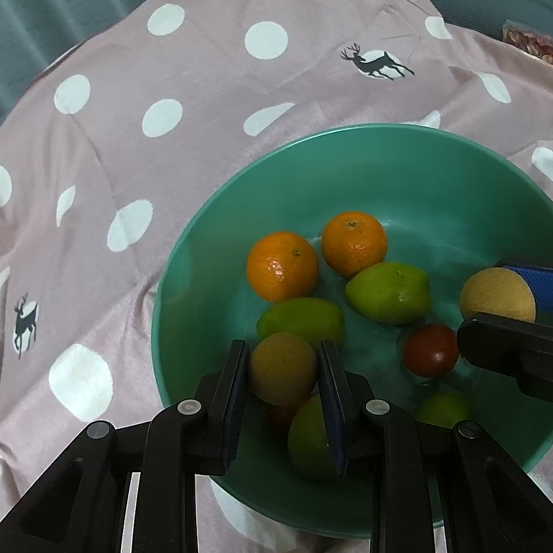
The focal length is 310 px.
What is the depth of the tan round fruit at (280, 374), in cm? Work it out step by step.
True span ≈ 2.8 cm
Edge pixels: (269, 405), (295, 334)
Span in pixels = √((295 - 269)² + (405 - 334)²) = 76 px
Depth = focal length · true span / span in pixels = 310 · 2.8 / 76 = 11.4 cm
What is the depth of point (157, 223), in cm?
29.6
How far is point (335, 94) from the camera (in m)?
0.333
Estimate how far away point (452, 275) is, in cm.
18.1
